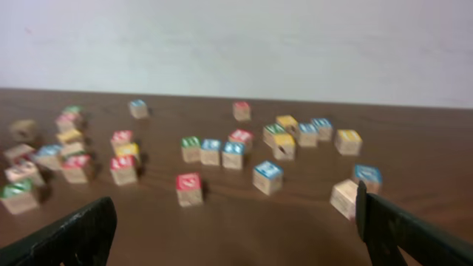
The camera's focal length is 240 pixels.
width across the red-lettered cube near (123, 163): 3 centimetres
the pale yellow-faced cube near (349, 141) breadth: 4 centimetres
